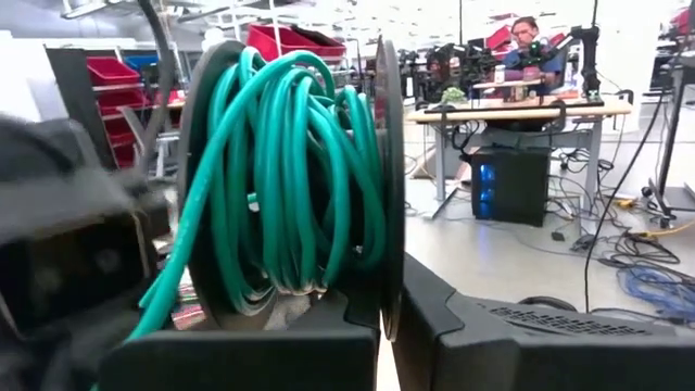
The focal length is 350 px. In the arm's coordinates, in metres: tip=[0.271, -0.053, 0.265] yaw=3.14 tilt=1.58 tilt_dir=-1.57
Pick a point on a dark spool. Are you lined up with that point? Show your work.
Dark spool: pixel (392, 196)
Spot straight below the gripper: (383, 257)
Gap right in the image ≈ 0.004 m
Gap up in the image ≈ -0.019 m, ignoring height (the point only appears above the landing spot because of the viewpoint)
Image right, in the arm's axes = (cos(yaw), sin(yaw)) = (cos(3.14), sin(3.14)) = (-1.000, 0.002)
Image up, in the arm's axes = (-sin(yaw), cos(yaw)) = (-0.002, -1.000)
Move = gap right · image right + gap up · image up = 0.004 · (-1.000, 0.002) + (-0.019) · (-0.002, -1.000) = (-0.004, 0.019) m
New position = tip + move = (0.271, -0.053) + (-0.004, 0.019) = (0.267, -0.034) m
Length of the move = √((-0.004)² + 0.019²) = 0.019 m
Lined up (within 0.02 m)? 0.019 < 0.02, so yes
